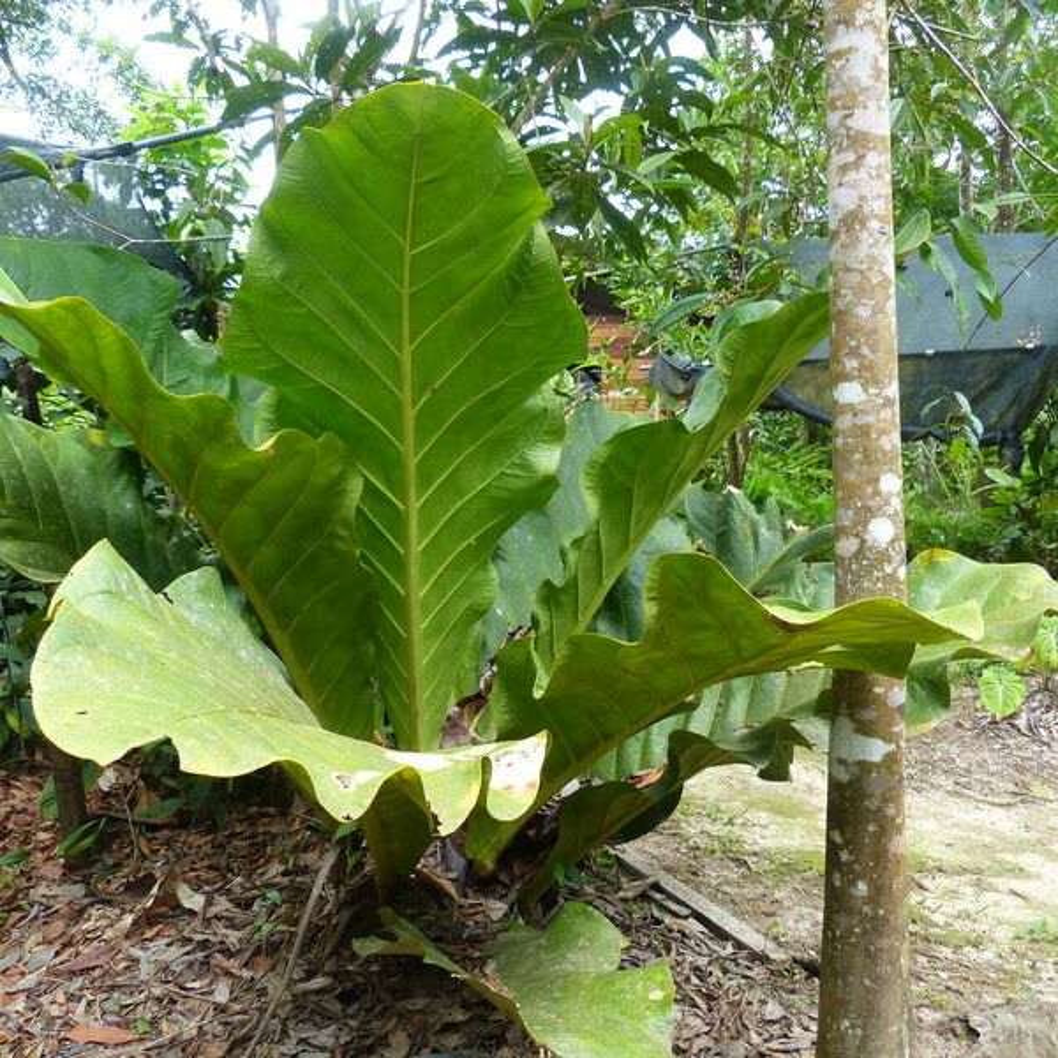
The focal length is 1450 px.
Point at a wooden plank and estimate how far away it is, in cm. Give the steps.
Position in the image: (704, 908)
Endpoints: (614, 849), (785, 963)
Apparent size = sqrt((785 - 614)^2 + (963 - 849)^2) = 206 px
Actual size: about 33.9 cm
Distance from the camera = focal length * actual size / apparent size = 1450 * 33.9 / 206 = 238.6 cm
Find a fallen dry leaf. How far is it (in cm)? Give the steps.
Position in the image: (99, 1034)
Endpoints: (62, 1034), (138, 1037)
Apparent size = sqrt((138 - 62)^2 + (1037 - 1034)^2) = 76 px
Actual size: about 11.1 cm
Distance from the camera = focal length * actual size / apparent size = 1450 * 11.1 / 76 = 211.8 cm
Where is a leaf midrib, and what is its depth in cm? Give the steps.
Position in the image: (411, 476)
Endpoints: (411, 746), (417, 127)
Apparent size = sqrt((417 - 411)^2 + (746 - 127)^2) = 619 px
Actual size: about 92.7 cm
Distance from the camera = focal length * actual size / apparent size = 1450 * 92.7 / 619 = 217.1 cm
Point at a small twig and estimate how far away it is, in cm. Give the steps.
Position in the image: (297, 946)
Endpoints: (251, 1057), (337, 841)
Apparent size = sqrt((337 - 251)^2 + (1057 - 841)^2) = 232 px
Actual size: about 36.8 cm
Distance from the camera = focal length * actual size / apparent size = 1450 * 36.8 / 232 = 230.0 cm
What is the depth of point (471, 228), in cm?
189.9
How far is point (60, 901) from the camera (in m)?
2.54
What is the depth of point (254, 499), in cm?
197.4
